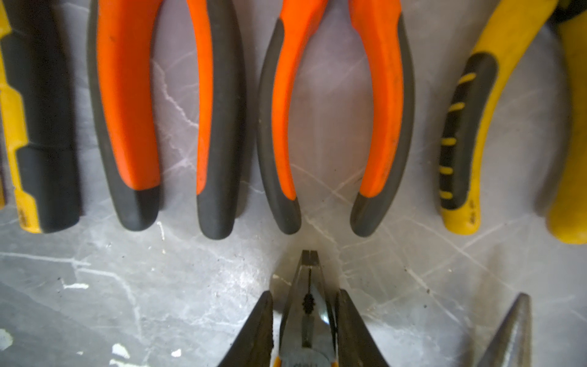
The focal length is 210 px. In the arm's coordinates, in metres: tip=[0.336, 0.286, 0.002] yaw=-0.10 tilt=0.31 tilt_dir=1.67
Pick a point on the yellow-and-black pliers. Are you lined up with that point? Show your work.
Yellow-and-black pliers: pixel (307, 317)
Going straight down, the gripper lands at: (301, 302)
Gap right in the picture ≈ 0.002 m
Gap up in the picture ≈ 0.006 m, after correcting for the viewing angle (in raw pixels, the point is below the landing spot)
Picture right, in the arm's axes = (cos(yaw), sin(yaw)) = (cos(-0.10), sin(-0.10)) = (0.995, -0.100)
Picture up, in the arm's axes = (-sin(yaw), cos(yaw)) = (0.100, 0.995)
Move = gap right × picture right + gap up × picture up = 0.002 × (0.995, -0.100) + 0.006 × (0.100, 0.995) = (0.003, 0.006) m
Target = tip + move = (0.336, 0.286) + (0.003, 0.006) = (0.339, 0.292) m
Distance to move = √(0.003² + 0.006²) = 0.007 m
Lined up (within 0.02 m)? 0.007 < 0.02, so yes
